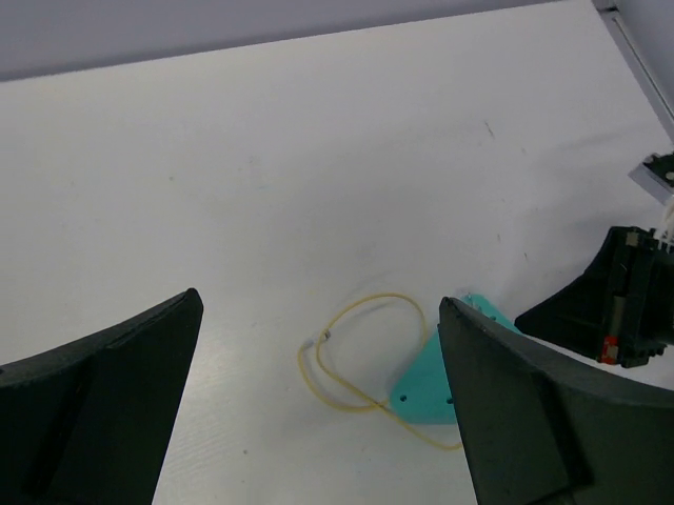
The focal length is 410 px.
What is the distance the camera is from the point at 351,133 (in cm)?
45.9

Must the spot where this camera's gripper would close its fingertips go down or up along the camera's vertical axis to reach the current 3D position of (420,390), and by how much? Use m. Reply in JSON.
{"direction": "down", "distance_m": 0.101}

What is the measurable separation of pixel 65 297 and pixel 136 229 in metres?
0.085

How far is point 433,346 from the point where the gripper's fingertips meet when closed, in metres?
0.247

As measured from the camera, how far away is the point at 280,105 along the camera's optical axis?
454 mm

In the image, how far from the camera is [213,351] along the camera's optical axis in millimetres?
375

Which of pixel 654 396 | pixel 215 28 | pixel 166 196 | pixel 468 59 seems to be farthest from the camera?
pixel 468 59

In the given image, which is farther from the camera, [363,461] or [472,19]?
[472,19]

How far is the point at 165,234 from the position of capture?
1.305 feet

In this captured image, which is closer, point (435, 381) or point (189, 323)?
point (189, 323)

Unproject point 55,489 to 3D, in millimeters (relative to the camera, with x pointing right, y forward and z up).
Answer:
(-52, 76, -44)

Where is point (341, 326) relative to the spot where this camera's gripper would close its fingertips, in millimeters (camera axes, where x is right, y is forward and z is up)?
(12, 250, -51)

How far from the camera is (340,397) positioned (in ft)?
1.251

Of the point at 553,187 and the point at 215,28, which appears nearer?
the point at 215,28

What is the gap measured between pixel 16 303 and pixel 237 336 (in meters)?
0.196

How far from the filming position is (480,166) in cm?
47.3

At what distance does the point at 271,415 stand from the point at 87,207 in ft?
0.861

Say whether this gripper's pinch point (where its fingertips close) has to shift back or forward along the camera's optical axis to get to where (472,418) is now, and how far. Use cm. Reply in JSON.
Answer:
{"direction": "back", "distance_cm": 3.7}

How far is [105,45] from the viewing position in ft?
1.360

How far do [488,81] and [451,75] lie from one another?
4.8cm

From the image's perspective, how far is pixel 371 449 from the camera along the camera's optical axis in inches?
14.65

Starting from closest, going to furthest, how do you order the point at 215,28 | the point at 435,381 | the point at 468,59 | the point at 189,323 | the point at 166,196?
the point at 189,323 < the point at 435,381 < the point at 166,196 < the point at 215,28 < the point at 468,59

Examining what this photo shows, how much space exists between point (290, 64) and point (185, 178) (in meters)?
0.181

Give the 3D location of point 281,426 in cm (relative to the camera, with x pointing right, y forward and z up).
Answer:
(-4.8, 36.6, -15.3)

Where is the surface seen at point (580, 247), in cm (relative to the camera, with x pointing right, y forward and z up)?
(27.8, 46.3, 0.8)

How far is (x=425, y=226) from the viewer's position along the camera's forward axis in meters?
0.442

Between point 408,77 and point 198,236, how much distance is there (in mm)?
307
